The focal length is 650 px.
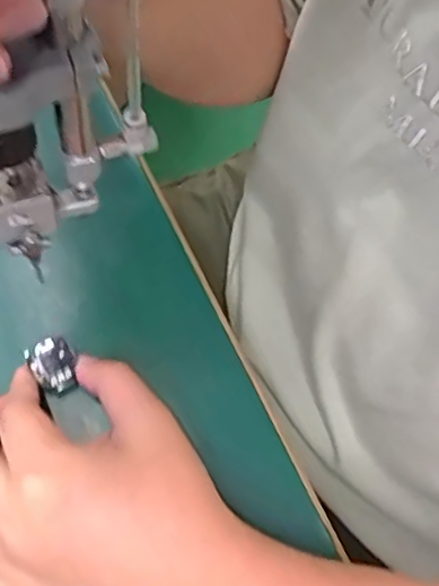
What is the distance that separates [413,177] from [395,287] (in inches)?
2.34

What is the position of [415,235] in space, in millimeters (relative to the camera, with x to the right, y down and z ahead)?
(95, -29, 318)

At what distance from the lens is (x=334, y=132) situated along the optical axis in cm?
34.0

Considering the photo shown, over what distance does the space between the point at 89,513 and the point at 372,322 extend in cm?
17.6

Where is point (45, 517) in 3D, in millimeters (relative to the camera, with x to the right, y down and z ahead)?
(-71, 90, 271)

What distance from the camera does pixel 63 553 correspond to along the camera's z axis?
0.277 m

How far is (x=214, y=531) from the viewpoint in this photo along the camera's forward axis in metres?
0.283

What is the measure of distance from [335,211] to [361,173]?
0.106 ft

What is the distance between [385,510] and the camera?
39.6cm

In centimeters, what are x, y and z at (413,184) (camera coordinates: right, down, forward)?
(9.2, -5.2, 30.8)

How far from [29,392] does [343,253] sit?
0.592ft

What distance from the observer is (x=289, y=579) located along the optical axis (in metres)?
0.279

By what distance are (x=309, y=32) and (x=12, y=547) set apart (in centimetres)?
28.4

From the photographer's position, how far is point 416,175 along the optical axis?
305 mm

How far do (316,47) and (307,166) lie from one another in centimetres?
6.6

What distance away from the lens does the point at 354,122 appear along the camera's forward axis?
0.325m

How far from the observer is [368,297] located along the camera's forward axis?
1.162 feet

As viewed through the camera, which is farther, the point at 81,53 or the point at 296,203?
the point at 296,203

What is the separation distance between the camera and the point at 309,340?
403 millimetres
